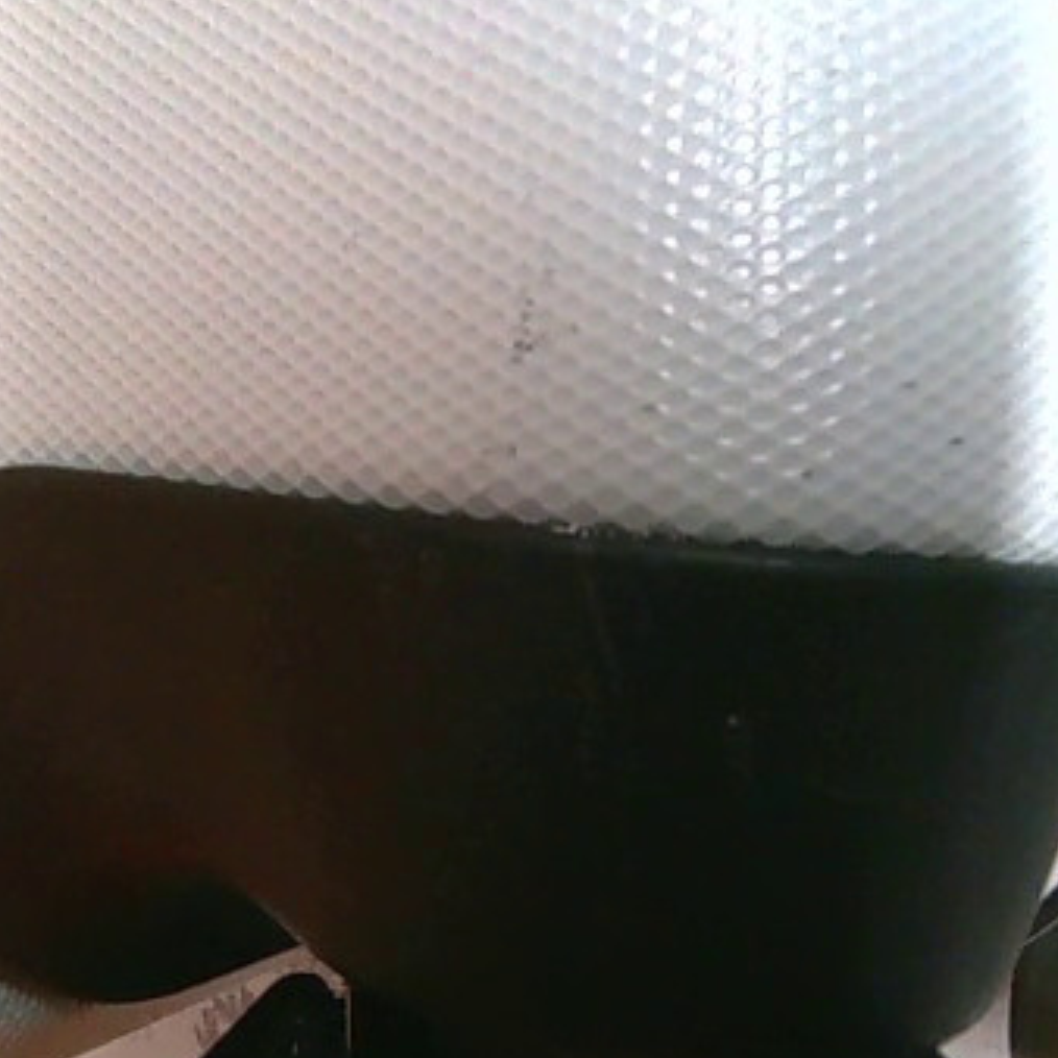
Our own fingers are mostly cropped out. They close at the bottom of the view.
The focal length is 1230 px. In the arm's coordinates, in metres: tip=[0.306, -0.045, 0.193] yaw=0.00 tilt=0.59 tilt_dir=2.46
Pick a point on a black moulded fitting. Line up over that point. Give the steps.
Black moulded fitting: pixel (486, 780)
Spot straight below the gripper: (570, 1040)
Error right in the image ≈ 0.009 m (measured in the arm's xy plane; from this camera angle, the point appears left of the landing spot)
Error up in the image ≈ 0.028 m
Image right, in the arm's axes = (cos(yaw), sin(yaw)) = (cos(0.00), sin(0.00)) = (1.000, 0.000)
Image up, in the arm's axes = (-sin(yaw), cos(yaw)) = (0.000, 1.000)
Move = error right · image right + error up · image up = 0.009 · (1.000, 0.000) + 0.028 · (0.000, 1.000) = (0.009, 0.028) m
Goal = tip + move = (0.306, -0.045) + (0.009, 0.028) = (0.315, -0.017) m
Distance to move = √(0.009² + 0.028²) = 0.029 m
Already lined up (within 0.02 m)? 0.029 ≥ 0.02, so no
